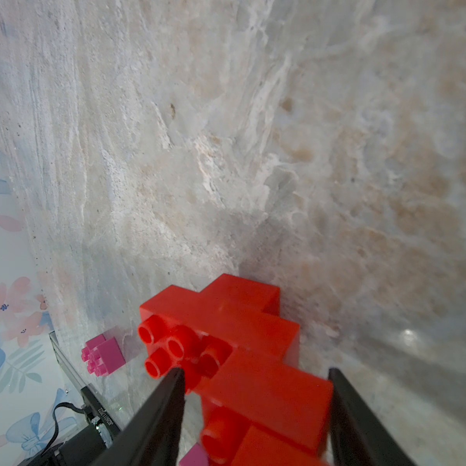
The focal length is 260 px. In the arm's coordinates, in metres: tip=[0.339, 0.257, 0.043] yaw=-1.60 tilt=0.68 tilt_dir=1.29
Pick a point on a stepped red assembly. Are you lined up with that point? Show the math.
Stepped red assembly: pixel (217, 332)
Going straight down, the gripper lands at: (303, 337)
Gap right in the image ≈ -0.015 m
Gap up in the image ≈ 0.018 m
Image right, in the arm's axes = (cos(yaw), sin(yaw)) = (cos(-1.60), sin(-1.60)) = (-0.029, -1.000)
Image up, in the arm's axes = (-sin(yaw), cos(yaw)) = (1.000, -0.029)
Move = gap right × image right + gap up × image up = -0.015 × (-0.029, -1.000) + 0.018 × (1.000, -0.029) = (0.018, 0.014) m
Target = tip + move = (0.339, 0.257) + (0.018, 0.014) = (0.357, 0.271) m
Length of the move = √(0.018² + 0.014²) = 0.023 m
Lined up (within 0.02 m)? 0.023 ≥ 0.02, so no
